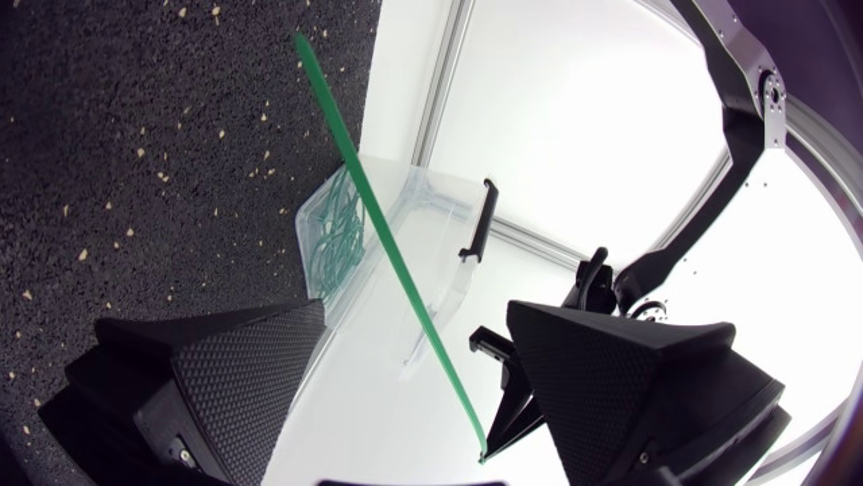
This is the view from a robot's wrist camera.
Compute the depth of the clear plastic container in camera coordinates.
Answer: 30 centimetres
